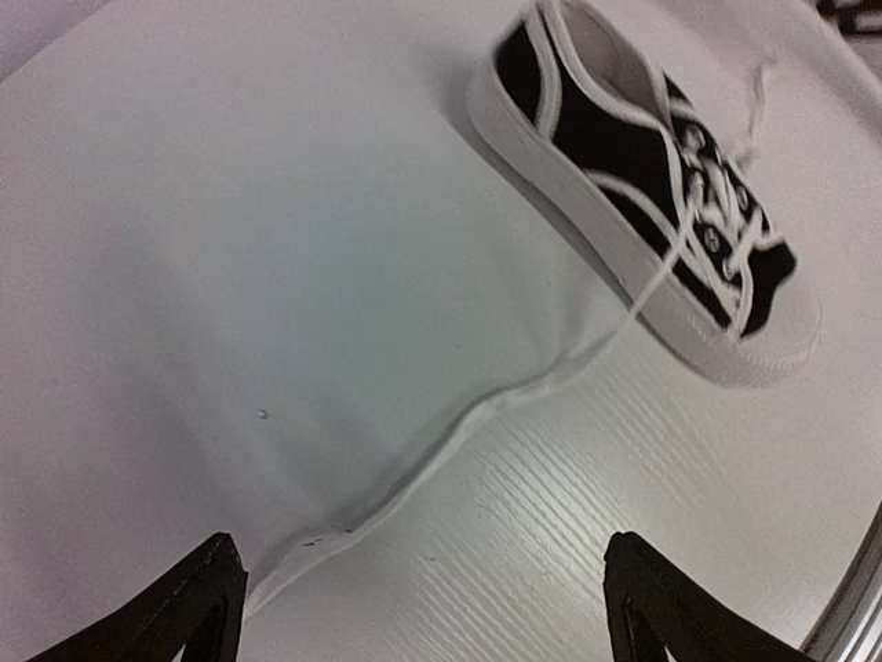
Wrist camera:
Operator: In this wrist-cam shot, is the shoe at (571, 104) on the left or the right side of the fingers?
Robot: right
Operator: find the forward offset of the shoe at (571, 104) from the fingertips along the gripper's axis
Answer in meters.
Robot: about 0.147 meters
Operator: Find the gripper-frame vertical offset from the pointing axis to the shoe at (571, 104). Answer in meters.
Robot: up by 0.096 meters
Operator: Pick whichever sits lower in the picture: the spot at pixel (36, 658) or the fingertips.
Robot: the spot at pixel (36, 658)
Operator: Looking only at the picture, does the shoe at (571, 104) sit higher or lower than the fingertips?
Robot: higher
